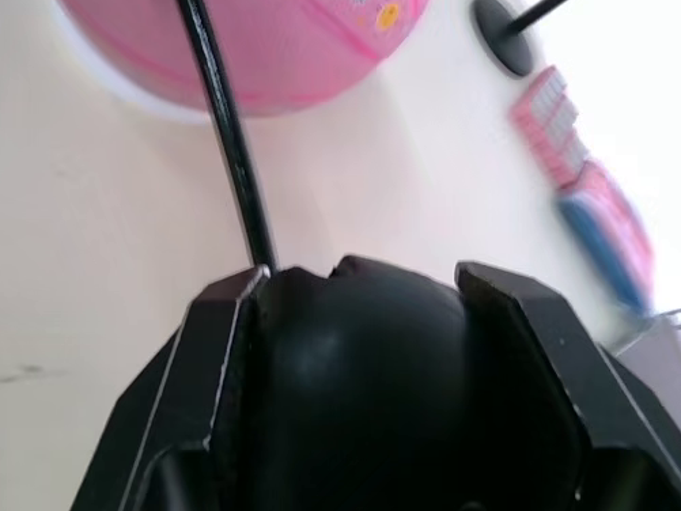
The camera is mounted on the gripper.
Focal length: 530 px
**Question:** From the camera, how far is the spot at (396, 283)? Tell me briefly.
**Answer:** 3.4 inches, roughly.

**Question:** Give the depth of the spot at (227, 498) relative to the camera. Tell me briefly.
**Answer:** 2.5 inches or so.

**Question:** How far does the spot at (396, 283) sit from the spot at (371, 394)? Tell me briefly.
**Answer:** ~0.8 inches

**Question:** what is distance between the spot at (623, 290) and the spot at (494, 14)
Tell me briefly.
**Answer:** I get 12.7 inches.

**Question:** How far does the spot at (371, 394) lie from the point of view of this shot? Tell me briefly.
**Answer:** Maybe 2.8 inches.

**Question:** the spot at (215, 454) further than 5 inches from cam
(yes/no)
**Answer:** no

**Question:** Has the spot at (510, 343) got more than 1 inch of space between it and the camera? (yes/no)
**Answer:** yes

